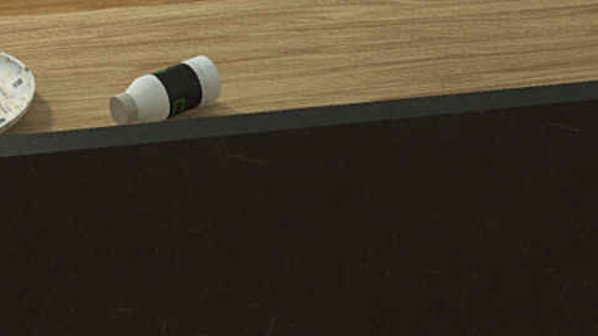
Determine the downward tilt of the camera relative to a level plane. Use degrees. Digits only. 32
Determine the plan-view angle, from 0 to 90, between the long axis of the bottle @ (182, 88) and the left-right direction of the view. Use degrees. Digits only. 42
